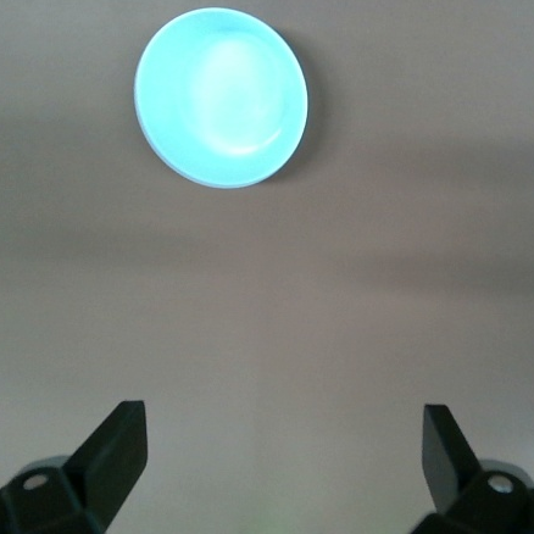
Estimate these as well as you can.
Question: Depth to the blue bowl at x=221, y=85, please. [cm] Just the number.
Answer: 36.2

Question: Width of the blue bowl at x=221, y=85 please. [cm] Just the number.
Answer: 12.0

